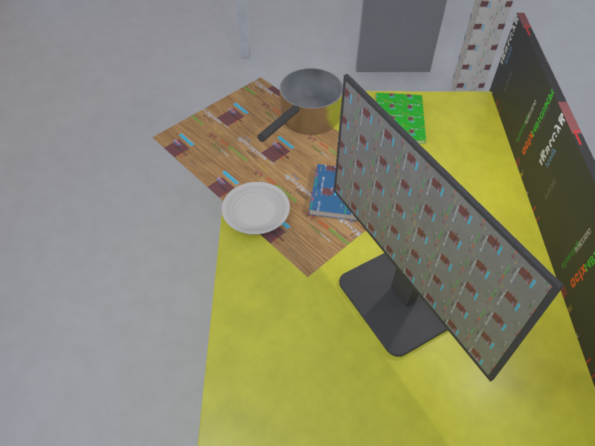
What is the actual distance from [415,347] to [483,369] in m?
0.168

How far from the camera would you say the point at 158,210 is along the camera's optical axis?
2121 mm

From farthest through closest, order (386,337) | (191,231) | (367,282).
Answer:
(191,231)
(367,282)
(386,337)

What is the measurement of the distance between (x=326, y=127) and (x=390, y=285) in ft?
1.655

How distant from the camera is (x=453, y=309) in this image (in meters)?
0.952

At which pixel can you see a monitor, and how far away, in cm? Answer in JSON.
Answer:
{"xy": [431, 247], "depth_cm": 93.4}

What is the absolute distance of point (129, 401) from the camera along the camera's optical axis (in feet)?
5.438

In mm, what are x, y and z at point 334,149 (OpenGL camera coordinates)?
(98, 194, -1440)

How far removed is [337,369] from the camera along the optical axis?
1.065m

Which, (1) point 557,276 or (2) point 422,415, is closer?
(2) point 422,415

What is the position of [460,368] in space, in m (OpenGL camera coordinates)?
(0.321, -0.286, -1.068)

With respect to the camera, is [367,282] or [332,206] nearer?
[367,282]

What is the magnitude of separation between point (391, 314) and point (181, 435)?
2.739 ft

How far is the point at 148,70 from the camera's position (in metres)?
2.664

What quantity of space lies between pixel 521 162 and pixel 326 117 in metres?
0.512

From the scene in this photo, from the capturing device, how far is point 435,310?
3.317 ft

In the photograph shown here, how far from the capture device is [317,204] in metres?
1.298

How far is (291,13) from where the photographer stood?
298.5 cm
